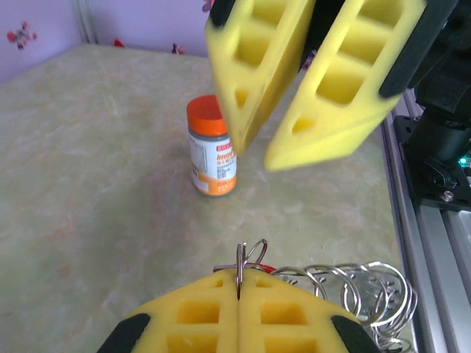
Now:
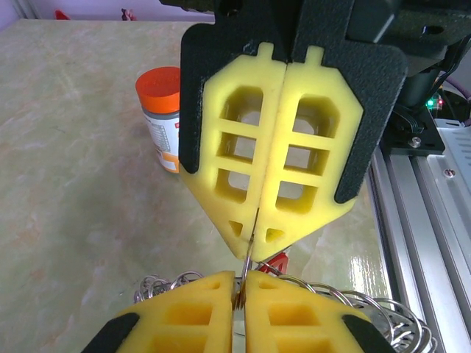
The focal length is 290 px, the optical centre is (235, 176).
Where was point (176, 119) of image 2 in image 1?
[219, 142]
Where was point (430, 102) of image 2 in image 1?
[462, 160]
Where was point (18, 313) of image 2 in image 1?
[41, 306]
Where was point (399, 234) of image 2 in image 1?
[428, 286]
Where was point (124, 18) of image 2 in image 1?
[174, 52]
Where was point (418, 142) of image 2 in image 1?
[450, 196]
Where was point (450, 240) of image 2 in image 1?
out of view
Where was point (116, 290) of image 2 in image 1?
[137, 299]
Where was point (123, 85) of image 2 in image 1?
[166, 109]
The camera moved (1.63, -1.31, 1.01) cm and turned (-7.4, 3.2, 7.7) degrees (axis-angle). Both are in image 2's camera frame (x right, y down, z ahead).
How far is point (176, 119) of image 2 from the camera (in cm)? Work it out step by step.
Match in image 1: (219, 142)
Lens distortion: small
Without the rotation = (219, 142) rotated by (7.4, -3.2, -7.7) degrees = (195, 107)
Disparity in x = 195 − 176 = 19 px
Pixels from centre = 195 − 235 = -40 px
Depth = (focal length × move right − pixels from centre × move ahead) ÷ disparity = (290 × 1.63 − (-40) × 1.01) ÷ 19 = (472.7 − (-40.4)) ÷ 19 = 513.1 ÷ 19 = 27.0 cm
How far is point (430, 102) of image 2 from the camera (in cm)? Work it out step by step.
Match in image 1: (462, 160)
Lens distortion: small
Without the rotation = (462, 160) rotated by (7.4, -3.2, -7.7) degrees = (435, 95)
Disparity in y = 95 − 102 = -7 px, too small to triangulate
Depth ≈ 41.1 cm
